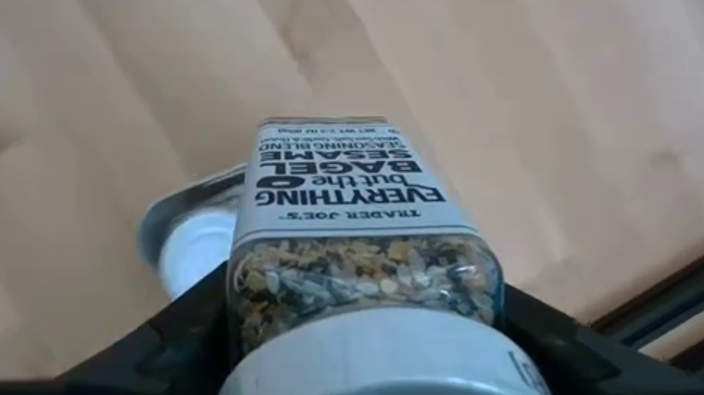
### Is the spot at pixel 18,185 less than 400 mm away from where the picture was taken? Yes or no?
yes

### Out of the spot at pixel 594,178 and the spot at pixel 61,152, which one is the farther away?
the spot at pixel 594,178

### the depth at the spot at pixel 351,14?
roughly 305 mm

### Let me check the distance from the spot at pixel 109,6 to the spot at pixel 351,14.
roughly 148 mm

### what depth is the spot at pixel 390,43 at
roughly 311 mm

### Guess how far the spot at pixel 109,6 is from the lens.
roughly 284 mm

